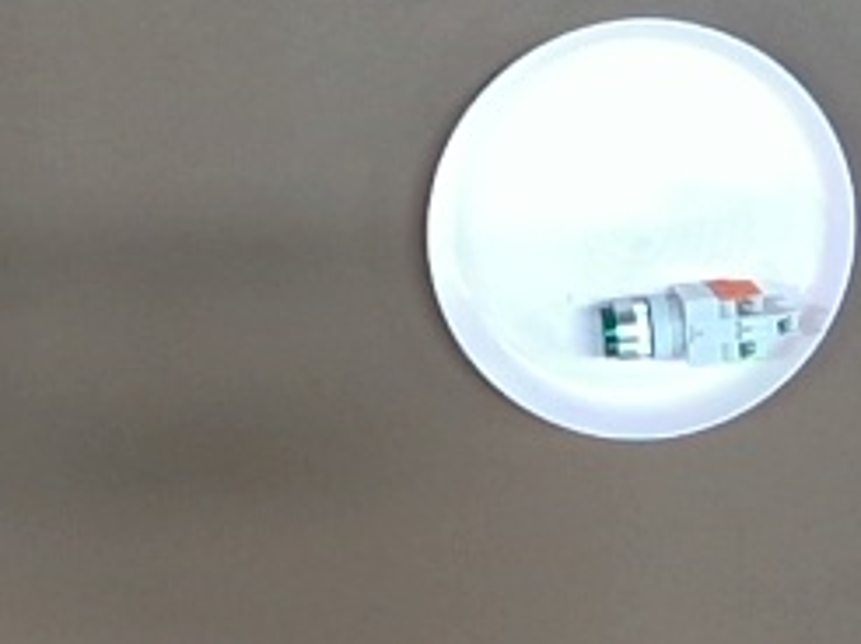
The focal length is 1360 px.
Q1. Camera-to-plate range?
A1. 23.5 inches

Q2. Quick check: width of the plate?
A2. 7.3 inches

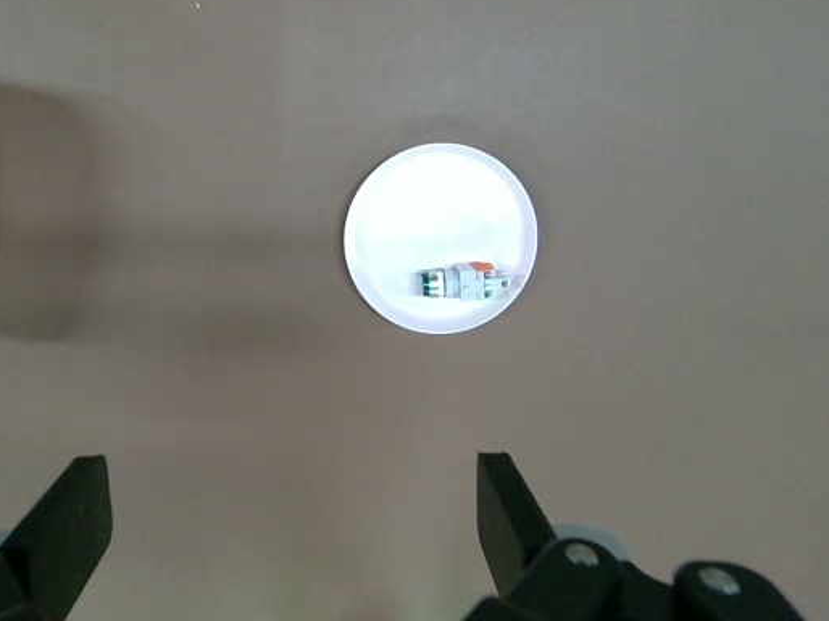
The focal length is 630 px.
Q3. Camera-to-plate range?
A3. 23.9 inches

